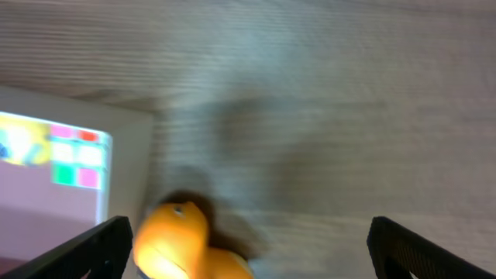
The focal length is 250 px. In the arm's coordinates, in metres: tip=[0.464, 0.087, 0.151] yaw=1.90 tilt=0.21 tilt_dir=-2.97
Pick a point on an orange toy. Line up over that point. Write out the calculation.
Orange toy: pixel (174, 256)
Spot straight below the gripper: (241, 139)
Offset right in the image ≈ -0.056 m
Offset up in the image ≈ -0.087 m
Image right, in the arm's axes = (cos(yaw), sin(yaw)) = (cos(1.90), sin(1.90)) = (-0.323, 0.946)
Image up, in the arm's axes = (-sin(yaw), cos(yaw)) = (-0.946, -0.323)
Move = offset right * image right + offset up * image up = -0.056 * (-0.323, 0.946) + (-0.087) * (-0.946, -0.323) = (0.100, -0.025) m
Goal = tip + move = (0.464, 0.087) + (0.100, -0.025) = (0.564, 0.062) m
Distance to move = sqrt(0.100^2 + (-0.025)^2) = 0.103 m
Lined up to begin with (within 0.02 m)? 0.103 >= 0.02, so no
